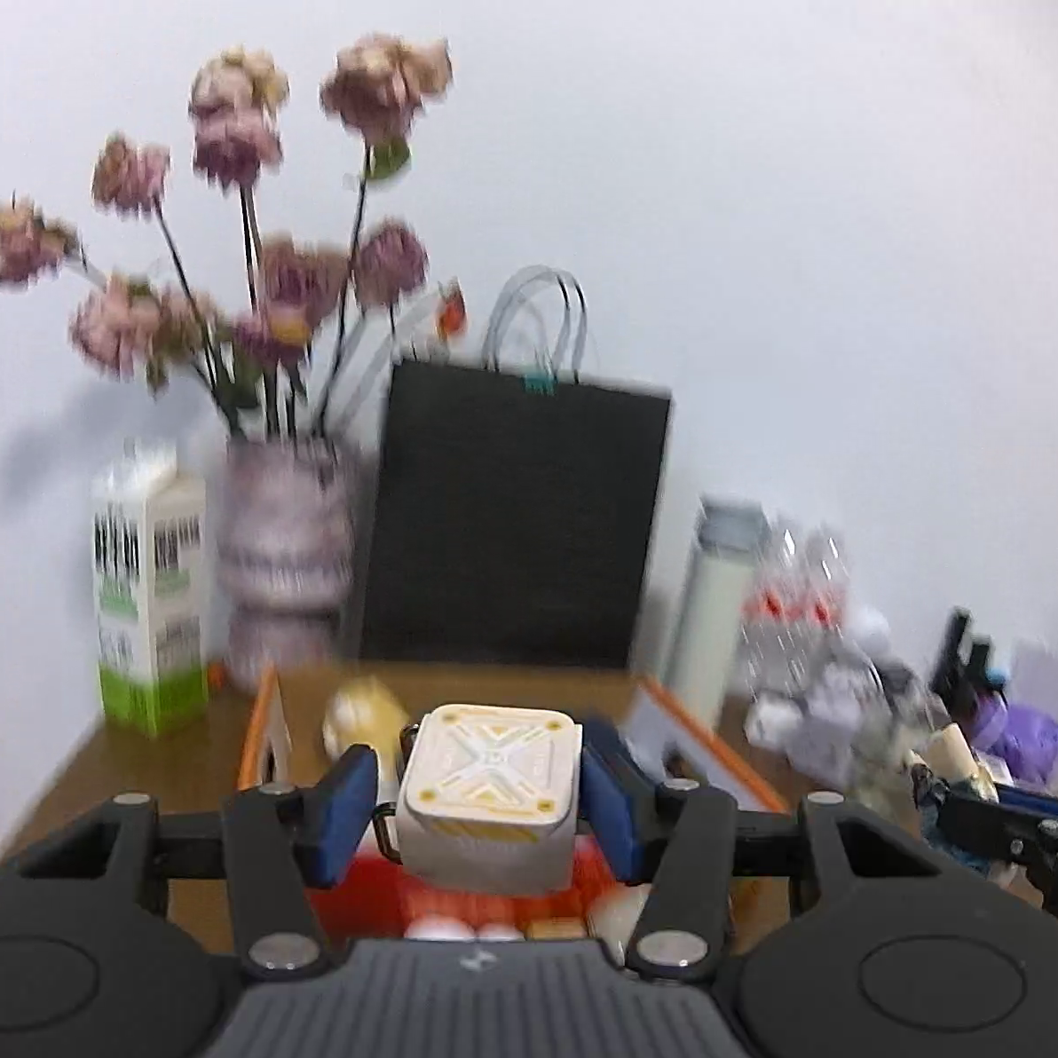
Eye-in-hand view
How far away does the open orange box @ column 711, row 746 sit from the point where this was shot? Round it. around 19 inches
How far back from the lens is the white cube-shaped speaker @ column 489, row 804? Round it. around 5 inches
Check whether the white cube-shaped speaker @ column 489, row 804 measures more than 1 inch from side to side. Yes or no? yes
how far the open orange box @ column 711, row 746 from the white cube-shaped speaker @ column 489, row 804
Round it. around 15 inches
